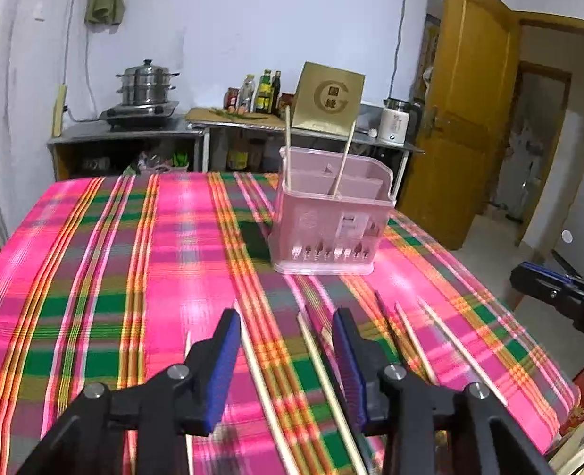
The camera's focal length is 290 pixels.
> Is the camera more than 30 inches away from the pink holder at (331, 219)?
No
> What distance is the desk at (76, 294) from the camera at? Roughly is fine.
~10 inches
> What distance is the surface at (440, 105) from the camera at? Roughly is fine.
~54 inches
